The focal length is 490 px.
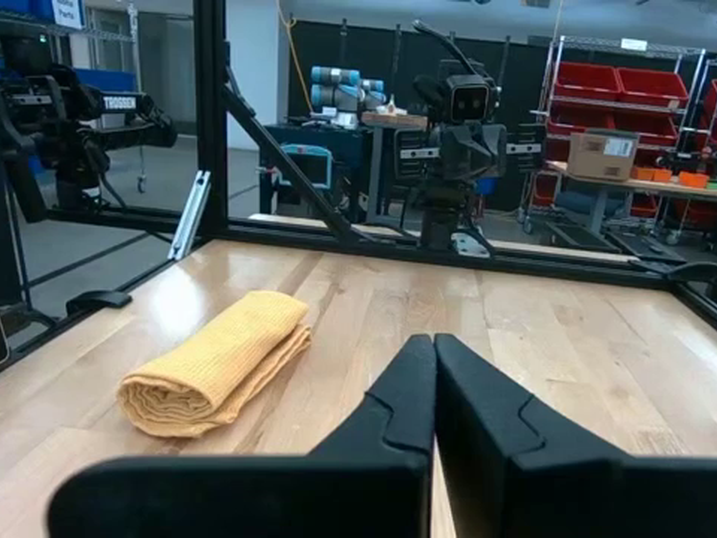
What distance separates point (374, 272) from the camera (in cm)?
69.1

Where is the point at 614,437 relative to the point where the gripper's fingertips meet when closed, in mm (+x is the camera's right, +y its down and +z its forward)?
(189, 116, 267)

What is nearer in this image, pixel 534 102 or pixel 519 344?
pixel 519 344

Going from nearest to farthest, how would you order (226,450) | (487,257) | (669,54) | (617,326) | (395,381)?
(395,381)
(226,450)
(617,326)
(487,257)
(669,54)

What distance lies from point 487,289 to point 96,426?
1.576 feet

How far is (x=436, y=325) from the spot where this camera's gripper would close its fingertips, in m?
0.444

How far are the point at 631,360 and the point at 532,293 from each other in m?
0.181

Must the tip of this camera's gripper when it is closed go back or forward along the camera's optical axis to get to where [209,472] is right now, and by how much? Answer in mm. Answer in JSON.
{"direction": "back", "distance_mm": 73}

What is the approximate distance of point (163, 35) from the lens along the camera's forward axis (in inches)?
154.57

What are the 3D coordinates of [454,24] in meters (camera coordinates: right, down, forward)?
(0.714, -1.797, 3.529)

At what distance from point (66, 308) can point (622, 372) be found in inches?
22.89

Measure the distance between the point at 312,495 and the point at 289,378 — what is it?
0.404 metres

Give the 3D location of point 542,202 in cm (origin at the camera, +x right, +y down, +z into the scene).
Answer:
(129.8, -46.5, 333.1)

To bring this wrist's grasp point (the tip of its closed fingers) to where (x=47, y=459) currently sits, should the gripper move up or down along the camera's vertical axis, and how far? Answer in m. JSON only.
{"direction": "down", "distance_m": 0.105}

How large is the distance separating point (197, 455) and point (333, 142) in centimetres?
202.7

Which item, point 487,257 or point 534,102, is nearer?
point 487,257

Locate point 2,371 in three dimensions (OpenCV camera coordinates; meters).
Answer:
(-0.292, 0.084, 0.413)

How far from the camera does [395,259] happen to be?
29.36 inches

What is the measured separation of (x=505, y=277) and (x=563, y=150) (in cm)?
295.8

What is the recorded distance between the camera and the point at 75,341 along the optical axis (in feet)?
1.522

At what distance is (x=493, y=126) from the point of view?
22.07 inches

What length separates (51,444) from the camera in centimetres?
33.7

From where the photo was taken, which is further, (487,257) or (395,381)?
(487,257)

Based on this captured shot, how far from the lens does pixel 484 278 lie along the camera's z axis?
69.4 centimetres

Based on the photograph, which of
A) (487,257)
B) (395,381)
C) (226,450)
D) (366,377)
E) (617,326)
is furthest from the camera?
(487,257)

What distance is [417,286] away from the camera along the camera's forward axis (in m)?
0.652

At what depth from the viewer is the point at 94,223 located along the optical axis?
0.805 meters
